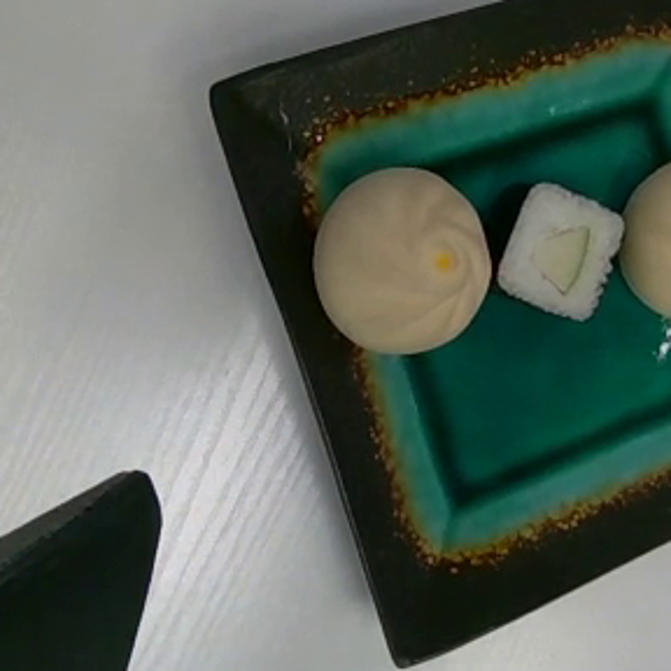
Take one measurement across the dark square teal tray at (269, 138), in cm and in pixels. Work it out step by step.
Real size ≈ 20.5 cm
Edges: (474, 11), (645, 550)
Size in pixels = √((645 − 474)² + (550 − 11)²) = 565 px
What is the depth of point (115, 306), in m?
0.29
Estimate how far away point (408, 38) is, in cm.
28.4
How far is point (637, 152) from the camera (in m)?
0.34
